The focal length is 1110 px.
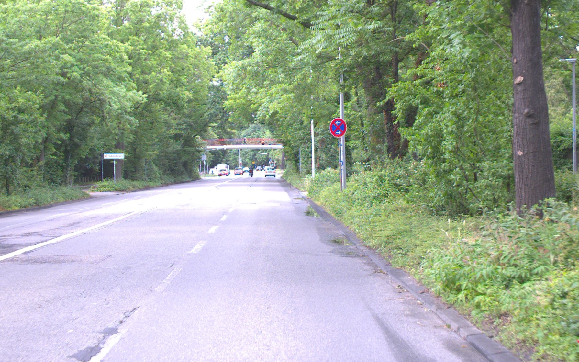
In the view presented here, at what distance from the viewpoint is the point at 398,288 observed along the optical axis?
13.7 m

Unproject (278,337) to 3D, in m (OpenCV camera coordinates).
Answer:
(-0.10, 1.37, 9.83)

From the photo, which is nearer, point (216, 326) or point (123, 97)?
point (216, 326)

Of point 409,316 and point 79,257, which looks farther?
point 79,257

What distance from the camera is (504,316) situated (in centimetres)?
954

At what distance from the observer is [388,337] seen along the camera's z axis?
9859 mm

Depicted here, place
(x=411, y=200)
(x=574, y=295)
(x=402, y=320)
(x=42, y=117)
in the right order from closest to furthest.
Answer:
(x=574, y=295), (x=402, y=320), (x=411, y=200), (x=42, y=117)

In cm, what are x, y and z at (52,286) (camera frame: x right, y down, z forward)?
(-299, 133, 1397)

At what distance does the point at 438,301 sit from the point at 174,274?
4735mm

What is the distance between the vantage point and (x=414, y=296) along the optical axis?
12817 mm

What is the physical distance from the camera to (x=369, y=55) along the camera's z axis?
27978 mm

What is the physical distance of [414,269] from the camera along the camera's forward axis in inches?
595

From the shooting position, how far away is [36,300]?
490 inches

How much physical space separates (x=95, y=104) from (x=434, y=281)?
50.4 metres

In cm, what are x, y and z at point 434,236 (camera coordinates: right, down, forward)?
(216, 82, 1658)

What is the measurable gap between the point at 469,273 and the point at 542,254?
2.27 feet

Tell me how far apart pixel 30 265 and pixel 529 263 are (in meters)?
8.97

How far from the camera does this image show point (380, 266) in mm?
16944

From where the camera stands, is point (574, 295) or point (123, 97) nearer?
point (574, 295)

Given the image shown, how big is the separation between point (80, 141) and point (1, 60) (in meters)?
22.0

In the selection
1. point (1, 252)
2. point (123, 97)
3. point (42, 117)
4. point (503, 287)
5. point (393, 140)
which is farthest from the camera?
point (123, 97)

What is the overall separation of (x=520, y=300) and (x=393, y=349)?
3.64 feet

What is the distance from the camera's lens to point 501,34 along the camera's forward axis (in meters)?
14.1
